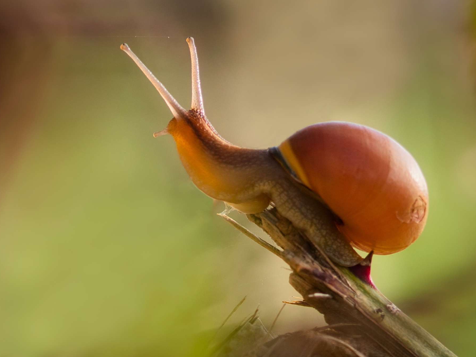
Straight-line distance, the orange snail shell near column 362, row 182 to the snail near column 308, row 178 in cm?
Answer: 0.7 cm
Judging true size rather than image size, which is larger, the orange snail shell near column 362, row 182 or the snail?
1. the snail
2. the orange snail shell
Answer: 1
